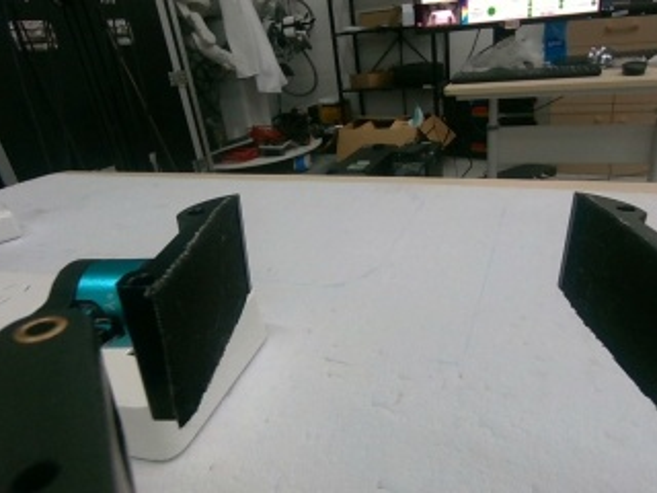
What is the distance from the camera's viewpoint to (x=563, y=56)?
5.009ft

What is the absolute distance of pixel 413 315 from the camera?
24.6 centimetres

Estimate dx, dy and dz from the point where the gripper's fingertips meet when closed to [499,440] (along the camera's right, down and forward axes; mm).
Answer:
(46, 68, 54)

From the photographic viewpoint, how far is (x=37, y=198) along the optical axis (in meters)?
0.588

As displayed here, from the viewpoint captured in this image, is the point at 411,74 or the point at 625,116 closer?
the point at 625,116

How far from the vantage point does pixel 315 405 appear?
0.648ft

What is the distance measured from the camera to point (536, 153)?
5.612ft

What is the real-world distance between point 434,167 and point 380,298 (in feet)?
5.598

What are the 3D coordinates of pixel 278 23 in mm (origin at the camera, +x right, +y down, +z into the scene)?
(-320, -1444, 2918)

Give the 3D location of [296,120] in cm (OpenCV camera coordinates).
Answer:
(-22.2, -91.1, 325.0)

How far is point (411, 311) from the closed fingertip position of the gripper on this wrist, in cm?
14.4

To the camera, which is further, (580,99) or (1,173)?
(580,99)

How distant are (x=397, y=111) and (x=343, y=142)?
0.790 metres

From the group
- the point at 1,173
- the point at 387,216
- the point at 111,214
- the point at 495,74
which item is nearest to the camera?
the point at 387,216

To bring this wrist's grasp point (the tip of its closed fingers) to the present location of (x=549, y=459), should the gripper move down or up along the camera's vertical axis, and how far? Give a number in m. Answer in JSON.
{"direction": "down", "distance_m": 0.071}

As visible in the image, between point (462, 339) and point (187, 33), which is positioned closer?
point (462, 339)

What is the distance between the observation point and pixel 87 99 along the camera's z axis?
1527mm

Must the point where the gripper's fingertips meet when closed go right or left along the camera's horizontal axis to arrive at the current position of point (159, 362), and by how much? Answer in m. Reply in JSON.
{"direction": "left", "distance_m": 0.046}

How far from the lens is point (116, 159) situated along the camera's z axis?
163.6 cm

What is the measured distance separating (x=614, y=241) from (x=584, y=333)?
0.482 feet

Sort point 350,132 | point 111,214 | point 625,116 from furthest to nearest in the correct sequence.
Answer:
point 350,132
point 625,116
point 111,214

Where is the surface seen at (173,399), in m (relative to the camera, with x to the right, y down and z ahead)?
(-0.025, 0.025, 0.076)

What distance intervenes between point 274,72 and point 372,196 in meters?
2.680

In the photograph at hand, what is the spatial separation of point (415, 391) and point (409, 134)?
241.9 cm

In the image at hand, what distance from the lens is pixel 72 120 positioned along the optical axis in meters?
1.501

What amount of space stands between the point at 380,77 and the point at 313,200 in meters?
2.878

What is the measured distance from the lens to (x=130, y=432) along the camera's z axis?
17.8 cm
